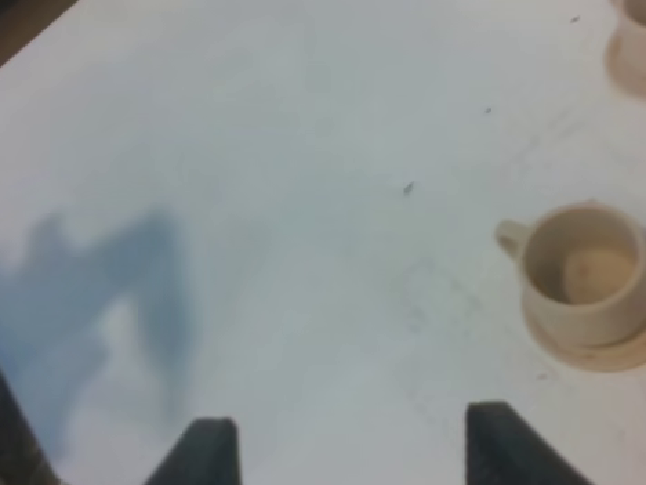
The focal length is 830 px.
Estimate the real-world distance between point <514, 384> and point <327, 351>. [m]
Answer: 0.101
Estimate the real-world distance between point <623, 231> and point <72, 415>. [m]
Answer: 0.322
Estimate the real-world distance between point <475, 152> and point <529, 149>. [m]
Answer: 0.031
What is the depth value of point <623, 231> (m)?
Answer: 0.367
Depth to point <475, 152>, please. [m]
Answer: 0.485
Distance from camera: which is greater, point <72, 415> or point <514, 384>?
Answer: point <72, 415>
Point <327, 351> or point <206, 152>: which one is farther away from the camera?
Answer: point <206, 152>
